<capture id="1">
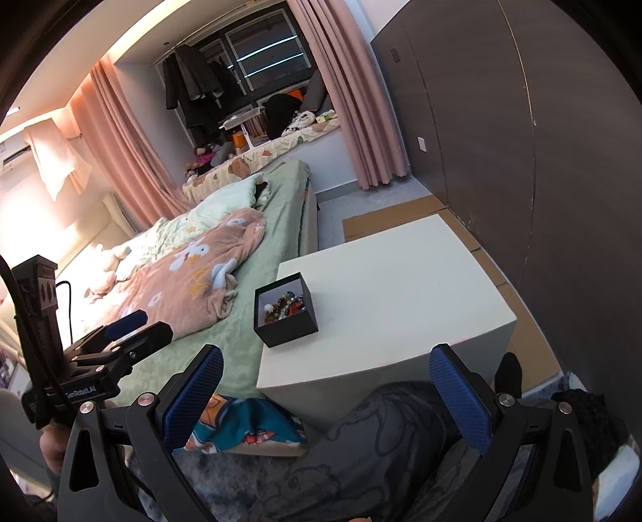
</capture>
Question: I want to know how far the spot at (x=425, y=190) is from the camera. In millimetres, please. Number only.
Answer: 1621

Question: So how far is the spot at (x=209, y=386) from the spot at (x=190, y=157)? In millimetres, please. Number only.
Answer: 2923

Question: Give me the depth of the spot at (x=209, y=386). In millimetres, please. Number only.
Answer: 97

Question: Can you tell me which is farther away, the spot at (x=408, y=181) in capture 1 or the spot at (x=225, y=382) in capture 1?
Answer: spot at (x=408, y=181) in capture 1

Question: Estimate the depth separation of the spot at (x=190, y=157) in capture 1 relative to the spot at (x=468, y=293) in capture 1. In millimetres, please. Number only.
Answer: 1865

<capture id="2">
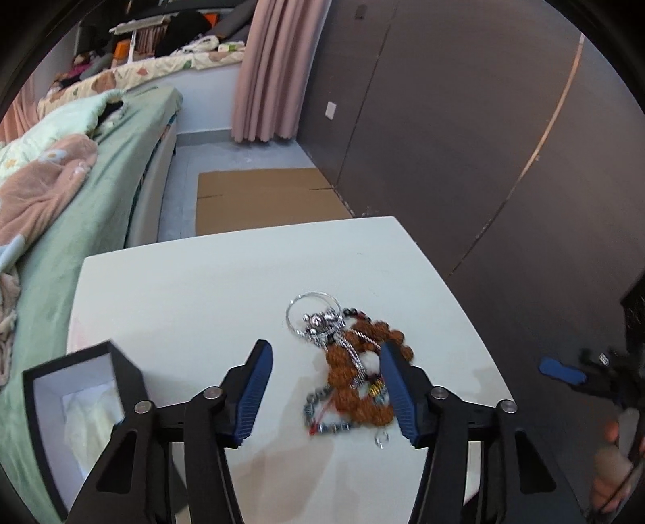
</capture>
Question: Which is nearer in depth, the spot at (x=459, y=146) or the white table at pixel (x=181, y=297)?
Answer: white table at pixel (x=181, y=297)

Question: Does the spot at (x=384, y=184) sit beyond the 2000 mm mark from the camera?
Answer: no

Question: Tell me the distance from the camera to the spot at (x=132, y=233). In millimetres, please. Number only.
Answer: 440

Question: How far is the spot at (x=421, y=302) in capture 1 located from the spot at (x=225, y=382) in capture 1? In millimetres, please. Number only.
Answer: 389

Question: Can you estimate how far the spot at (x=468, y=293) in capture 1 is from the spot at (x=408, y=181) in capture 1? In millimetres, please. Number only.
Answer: 1710

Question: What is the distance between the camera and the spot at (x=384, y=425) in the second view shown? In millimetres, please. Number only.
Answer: 164

